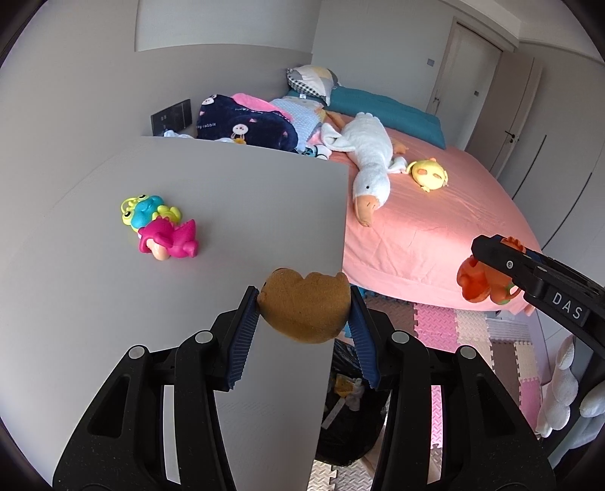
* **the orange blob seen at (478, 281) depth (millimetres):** 135
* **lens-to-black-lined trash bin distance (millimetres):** 631
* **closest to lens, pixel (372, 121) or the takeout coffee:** Can't see any takeout coffee.
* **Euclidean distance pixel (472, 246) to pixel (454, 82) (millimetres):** 4423
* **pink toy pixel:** (170, 241)
